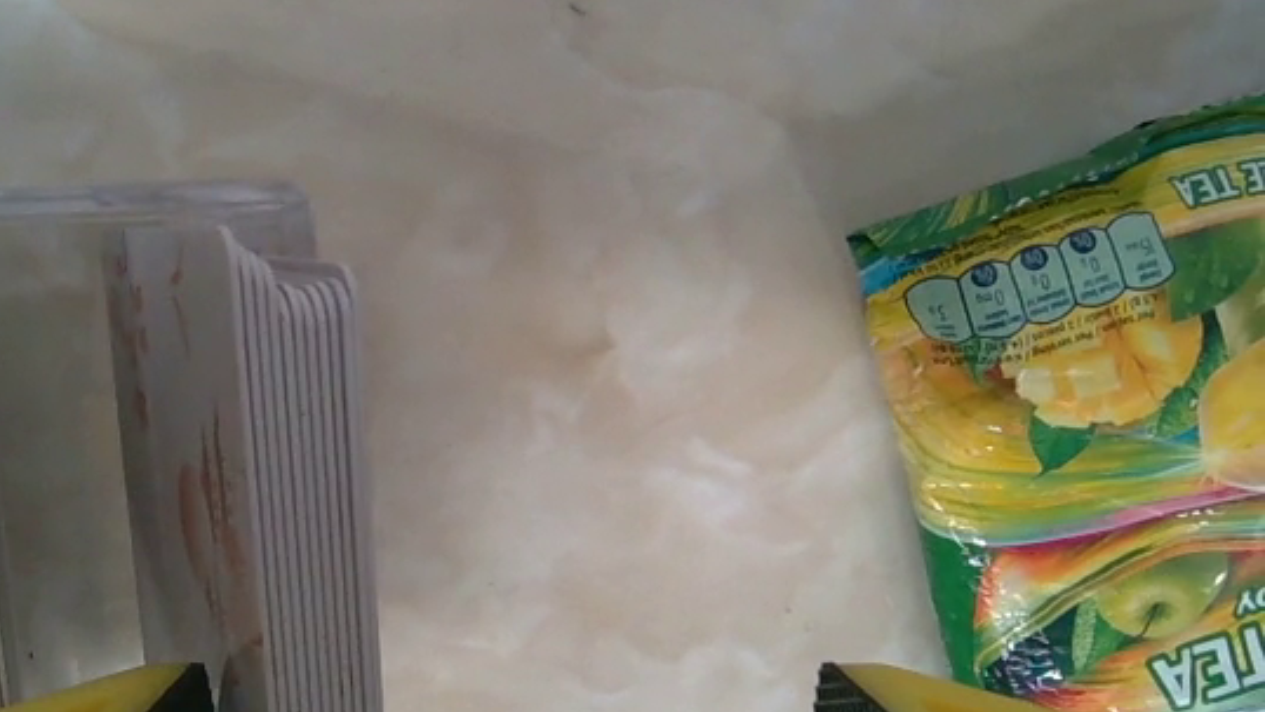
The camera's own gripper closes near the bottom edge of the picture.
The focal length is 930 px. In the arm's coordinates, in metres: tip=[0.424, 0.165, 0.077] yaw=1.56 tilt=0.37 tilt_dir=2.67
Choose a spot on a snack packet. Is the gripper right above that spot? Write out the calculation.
Snack packet: pixel (1078, 424)
Going straight down, the gripper lands at: (447, 517)
Offset right in the image ≈ 0.103 m
Offset up in the image ≈ 0.018 m
Image right, in the arm's axes = (cos(yaw), sin(yaw)) = (cos(1.56), sin(1.56)) = (0.011, 1.000)
Image up, in the arm's axes = (-sin(yaw), cos(yaw)) = (-1.000, 0.011)
Move = offset right × image right + offset up × image up = 0.103 × (0.011, 1.000) + 0.018 × (-1.000, 0.011) = (-0.017, 0.103) m
New position = tip + move = (0.424, 0.165) + (-0.017, 0.103) = (0.407, 0.268) m
Distance to move = √((-0.017)² + 0.103²) = 0.104 m
Lined up (within 0.02 m)? 0.104 ≥ 0.02, so no
